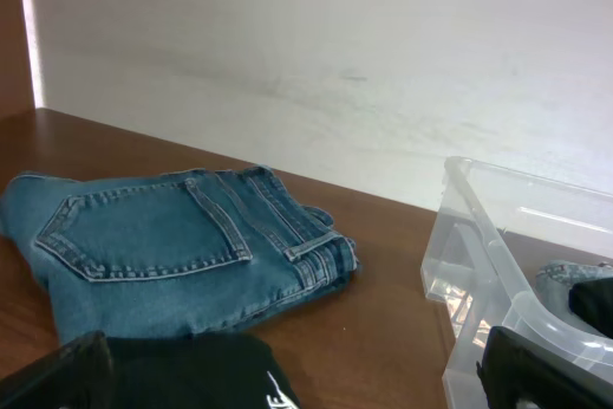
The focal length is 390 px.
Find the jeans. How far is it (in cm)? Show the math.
Position in the image: (175, 254)
Edge pixels: (25, 258), (353, 249)
Apparent size = √((353 − 25)² + (258 − 249)²) = 328 px
True size ≈ 26.5 cm
Depth = focal length × true size ÷ apparent size = 390 × 26.5 ÷ 328 = 31.5 cm
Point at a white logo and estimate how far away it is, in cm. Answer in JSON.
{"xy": [280, 402], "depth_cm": 23.1}
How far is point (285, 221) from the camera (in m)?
0.401
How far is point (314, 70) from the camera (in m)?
0.567
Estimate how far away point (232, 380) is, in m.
0.232
